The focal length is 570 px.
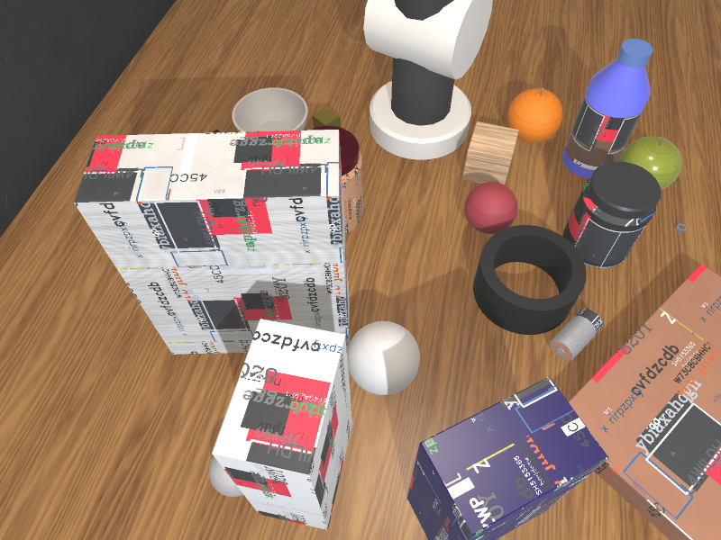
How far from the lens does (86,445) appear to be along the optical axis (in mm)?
513

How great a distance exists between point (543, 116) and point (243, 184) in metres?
0.432

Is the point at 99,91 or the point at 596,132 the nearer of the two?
the point at 596,132

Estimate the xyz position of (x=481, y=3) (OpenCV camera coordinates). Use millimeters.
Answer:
(123, -272, 583)

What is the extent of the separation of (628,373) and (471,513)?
0.257m

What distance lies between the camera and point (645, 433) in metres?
0.484

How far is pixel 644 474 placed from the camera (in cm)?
46.5

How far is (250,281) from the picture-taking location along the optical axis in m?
0.457

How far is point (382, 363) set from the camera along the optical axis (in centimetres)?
48.8

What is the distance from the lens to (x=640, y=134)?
727 millimetres

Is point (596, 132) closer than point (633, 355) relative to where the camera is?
No

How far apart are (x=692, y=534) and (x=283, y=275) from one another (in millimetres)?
373

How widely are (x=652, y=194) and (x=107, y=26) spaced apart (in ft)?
2.294

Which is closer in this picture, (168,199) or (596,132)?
(168,199)

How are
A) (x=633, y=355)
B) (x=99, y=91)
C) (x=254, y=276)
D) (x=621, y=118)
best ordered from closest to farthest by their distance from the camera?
1. (x=254, y=276)
2. (x=633, y=355)
3. (x=621, y=118)
4. (x=99, y=91)

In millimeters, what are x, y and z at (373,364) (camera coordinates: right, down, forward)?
(11, 81, 489)

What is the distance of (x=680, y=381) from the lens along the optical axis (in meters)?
0.509

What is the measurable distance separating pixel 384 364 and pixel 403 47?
1.104ft

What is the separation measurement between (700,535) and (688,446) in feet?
0.227

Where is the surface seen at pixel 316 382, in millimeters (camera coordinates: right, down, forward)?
(-27, 71, 358)

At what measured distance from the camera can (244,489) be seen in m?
0.403

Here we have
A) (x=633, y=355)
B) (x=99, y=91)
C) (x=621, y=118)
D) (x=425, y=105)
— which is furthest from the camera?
(x=99, y=91)

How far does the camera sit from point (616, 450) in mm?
476
